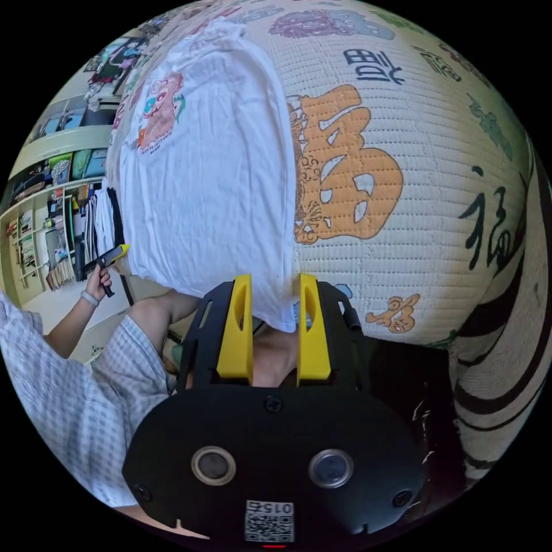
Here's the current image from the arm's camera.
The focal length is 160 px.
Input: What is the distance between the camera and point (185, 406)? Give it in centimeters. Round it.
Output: About 4 cm.
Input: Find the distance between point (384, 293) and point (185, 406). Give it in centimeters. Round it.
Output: About 19 cm.
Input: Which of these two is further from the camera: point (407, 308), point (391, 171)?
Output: Point (407, 308).
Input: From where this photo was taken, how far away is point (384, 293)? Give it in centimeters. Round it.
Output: About 16 cm.
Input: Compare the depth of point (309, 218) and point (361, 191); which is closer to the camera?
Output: Point (361, 191).
